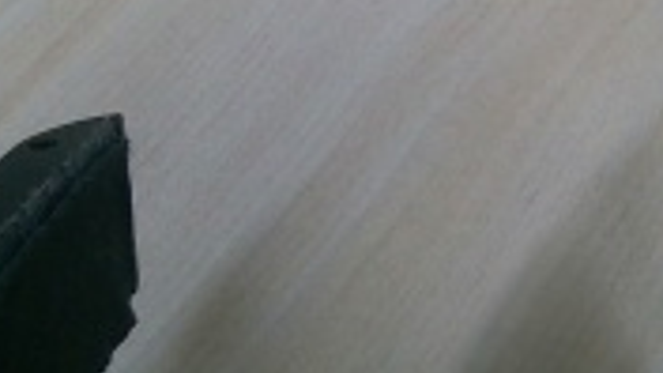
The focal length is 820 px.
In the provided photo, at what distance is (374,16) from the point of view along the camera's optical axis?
14.0 centimetres

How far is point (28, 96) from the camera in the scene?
0.136 meters

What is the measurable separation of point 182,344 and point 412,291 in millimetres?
35

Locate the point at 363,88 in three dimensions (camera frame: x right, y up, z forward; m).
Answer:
(0.006, 0.016, 0.136)

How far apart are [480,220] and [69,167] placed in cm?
6.9

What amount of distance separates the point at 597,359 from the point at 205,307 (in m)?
0.059

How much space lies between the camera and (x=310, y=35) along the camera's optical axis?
0.455 ft

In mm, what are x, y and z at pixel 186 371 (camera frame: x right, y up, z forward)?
(-21, -27, 124)

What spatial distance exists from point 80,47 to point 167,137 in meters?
0.022

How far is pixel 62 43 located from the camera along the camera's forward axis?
13.9 cm

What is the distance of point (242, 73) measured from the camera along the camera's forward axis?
137mm

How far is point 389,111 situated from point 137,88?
0.042 meters

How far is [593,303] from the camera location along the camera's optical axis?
0.125 m

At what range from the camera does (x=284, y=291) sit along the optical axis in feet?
0.415

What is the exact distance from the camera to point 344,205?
130mm

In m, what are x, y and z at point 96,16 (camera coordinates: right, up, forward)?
(-0.040, 0.029, 0.140)

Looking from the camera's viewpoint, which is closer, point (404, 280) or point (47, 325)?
point (47, 325)

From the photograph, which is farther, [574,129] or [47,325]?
[574,129]

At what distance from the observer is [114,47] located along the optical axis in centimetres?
13.8

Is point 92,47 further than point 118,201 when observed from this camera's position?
Yes

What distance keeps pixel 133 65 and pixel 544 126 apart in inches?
2.72
